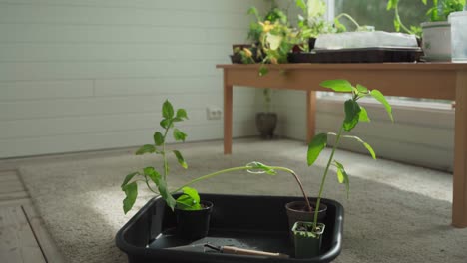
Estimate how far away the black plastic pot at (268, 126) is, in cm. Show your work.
Edge pixels: (266, 111), (266, 138)
True size: about 20.6 cm
Size in the image = 138 - 111 = 27 px
Focal length: about 530 px
Distance = focal length * true size / size in the image = 530 * 20.6 / 27 = 404.4 cm
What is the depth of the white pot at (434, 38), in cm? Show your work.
Edge pixels: (436, 21), (436, 61)
True size: about 14.6 cm
Size in the image = 61 - 21 = 40 px
Distance = focal length * true size / size in the image = 530 * 14.6 / 40 = 193.4 cm
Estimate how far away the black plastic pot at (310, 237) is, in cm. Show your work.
Edge pixels: (308, 221), (308, 258)
True size: about 9.5 cm
Size in the image = 258 - 221 = 37 px
Distance = focal length * true size / size in the image = 530 * 9.5 / 37 = 136.1 cm
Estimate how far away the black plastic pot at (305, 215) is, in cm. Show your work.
Edge pixels: (285, 208), (327, 208)
True size: about 12.2 cm
Size in the image = 327 - 285 = 42 px
Distance = focal length * true size / size in the image = 530 * 12.2 / 42 = 154.0 cm
